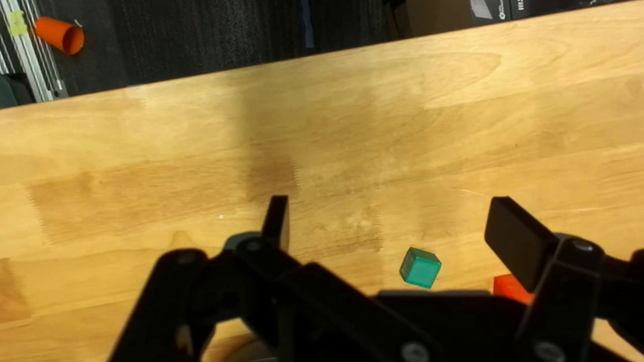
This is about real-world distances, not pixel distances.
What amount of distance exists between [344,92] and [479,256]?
24.8cm

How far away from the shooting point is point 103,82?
3.796 feet

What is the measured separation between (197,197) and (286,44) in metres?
0.904

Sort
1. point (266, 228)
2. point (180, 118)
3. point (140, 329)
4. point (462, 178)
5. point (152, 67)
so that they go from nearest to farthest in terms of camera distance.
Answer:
point (140, 329) → point (266, 228) → point (180, 118) → point (462, 178) → point (152, 67)

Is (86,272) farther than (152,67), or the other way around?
(152,67)

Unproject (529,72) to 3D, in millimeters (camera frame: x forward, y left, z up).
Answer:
(389, -217, 116)

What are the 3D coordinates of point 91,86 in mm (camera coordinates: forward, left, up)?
(1158, 725, 300)

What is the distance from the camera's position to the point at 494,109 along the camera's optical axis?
0.396m

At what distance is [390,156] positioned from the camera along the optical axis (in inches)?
15.71

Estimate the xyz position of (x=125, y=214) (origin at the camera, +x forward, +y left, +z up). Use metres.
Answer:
(0.392, 0.210, -0.034)

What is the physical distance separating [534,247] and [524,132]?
32.4cm

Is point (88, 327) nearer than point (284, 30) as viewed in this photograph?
Yes

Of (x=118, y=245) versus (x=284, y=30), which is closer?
(x=118, y=245)

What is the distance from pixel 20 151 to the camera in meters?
0.368

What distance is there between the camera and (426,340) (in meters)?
0.072

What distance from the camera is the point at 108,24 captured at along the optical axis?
3.660 feet

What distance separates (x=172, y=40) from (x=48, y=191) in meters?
0.903

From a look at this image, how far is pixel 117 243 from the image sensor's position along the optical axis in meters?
0.399

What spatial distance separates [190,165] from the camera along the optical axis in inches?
15.15

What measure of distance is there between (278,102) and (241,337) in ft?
0.913

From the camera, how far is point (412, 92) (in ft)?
1.262

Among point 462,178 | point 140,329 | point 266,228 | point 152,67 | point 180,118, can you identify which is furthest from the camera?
point 152,67

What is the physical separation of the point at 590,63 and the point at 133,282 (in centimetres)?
55.0
